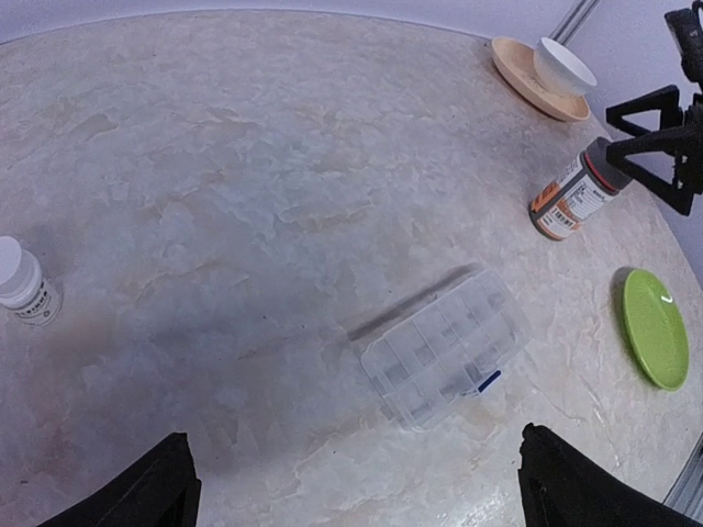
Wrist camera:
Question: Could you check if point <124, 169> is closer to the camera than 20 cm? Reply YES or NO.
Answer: NO

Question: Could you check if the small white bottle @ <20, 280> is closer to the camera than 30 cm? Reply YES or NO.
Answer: YES

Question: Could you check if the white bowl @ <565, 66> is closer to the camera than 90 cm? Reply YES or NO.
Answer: YES

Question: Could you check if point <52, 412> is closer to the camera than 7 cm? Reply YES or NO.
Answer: NO

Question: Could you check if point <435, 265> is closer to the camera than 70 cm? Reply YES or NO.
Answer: YES

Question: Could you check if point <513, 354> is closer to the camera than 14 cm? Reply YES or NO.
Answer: NO

